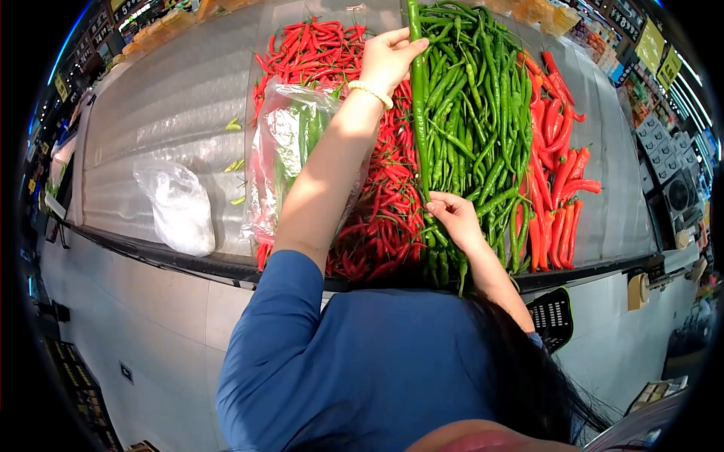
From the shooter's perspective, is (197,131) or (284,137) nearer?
(284,137)

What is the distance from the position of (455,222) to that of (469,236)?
0.112 ft

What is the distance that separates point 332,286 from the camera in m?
0.574

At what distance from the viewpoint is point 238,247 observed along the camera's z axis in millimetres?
531

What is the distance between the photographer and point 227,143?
500 millimetres

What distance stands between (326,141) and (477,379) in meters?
0.297

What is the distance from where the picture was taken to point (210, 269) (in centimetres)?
54.4

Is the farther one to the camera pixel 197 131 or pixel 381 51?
pixel 197 131

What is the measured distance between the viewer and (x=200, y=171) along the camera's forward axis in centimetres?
50.2

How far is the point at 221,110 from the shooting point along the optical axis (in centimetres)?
48.3

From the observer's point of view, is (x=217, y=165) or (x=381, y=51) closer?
(x=381, y=51)

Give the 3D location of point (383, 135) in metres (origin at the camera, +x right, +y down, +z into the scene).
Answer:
(0.023, -0.181, 0.480)

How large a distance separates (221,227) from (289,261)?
410 millimetres

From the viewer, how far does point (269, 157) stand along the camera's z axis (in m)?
0.352

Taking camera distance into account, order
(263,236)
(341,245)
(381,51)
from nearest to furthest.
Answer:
(381,51)
(263,236)
(341,245)

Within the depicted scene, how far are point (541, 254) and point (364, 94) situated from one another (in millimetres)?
592

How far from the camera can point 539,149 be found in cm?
47.8

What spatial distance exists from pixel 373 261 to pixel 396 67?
1.145 ft

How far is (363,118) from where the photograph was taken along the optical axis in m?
0.253

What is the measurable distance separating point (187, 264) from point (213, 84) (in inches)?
21.46

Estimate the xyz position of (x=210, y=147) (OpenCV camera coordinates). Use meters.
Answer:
(-0.437, -0.192, 0.486)

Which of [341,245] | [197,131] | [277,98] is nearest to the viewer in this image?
[277,98]

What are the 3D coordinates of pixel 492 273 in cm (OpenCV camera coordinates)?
(19.5, 8.8, 33.5)
